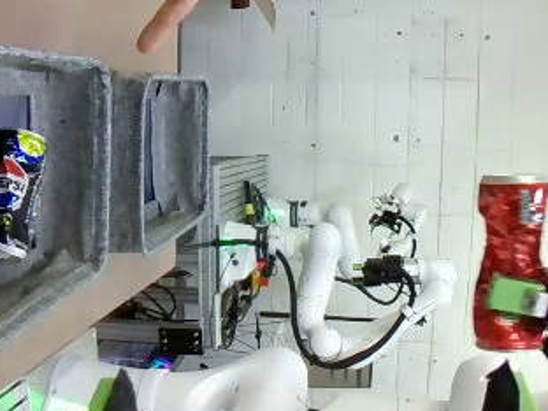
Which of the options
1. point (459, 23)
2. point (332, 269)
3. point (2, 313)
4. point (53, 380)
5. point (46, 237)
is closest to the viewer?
point (2, 313)

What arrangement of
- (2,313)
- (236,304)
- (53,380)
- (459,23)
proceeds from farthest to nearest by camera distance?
(459,23) > (236,304) > (53,380) > (2,313)

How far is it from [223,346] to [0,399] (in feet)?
4.610

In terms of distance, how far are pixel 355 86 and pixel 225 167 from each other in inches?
57.66

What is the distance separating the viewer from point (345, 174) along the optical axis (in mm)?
3506

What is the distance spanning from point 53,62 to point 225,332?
5.674ft

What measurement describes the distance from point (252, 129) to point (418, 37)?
3.477 feet

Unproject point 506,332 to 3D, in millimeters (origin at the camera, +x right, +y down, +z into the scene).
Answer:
(163, 89, 421)

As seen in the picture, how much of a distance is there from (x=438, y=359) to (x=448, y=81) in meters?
1.571

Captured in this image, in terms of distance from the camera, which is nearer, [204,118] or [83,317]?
[83,317]

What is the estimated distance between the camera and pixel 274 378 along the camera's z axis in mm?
933

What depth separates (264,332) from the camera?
2.680m

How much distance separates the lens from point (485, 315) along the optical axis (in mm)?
429

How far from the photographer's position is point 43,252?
25.01 inches

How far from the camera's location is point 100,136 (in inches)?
24.99

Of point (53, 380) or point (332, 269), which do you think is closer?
point (53, 380)

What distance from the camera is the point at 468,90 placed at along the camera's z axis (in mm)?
3344

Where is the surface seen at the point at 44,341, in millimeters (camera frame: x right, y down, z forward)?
(-256, 151, 668)

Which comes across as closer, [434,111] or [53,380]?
[53,380]

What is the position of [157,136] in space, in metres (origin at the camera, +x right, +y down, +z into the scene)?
(-0.182, -0.109, 0.979)

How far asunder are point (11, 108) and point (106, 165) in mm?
118

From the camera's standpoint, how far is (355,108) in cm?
346.0

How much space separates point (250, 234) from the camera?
6.771 ft
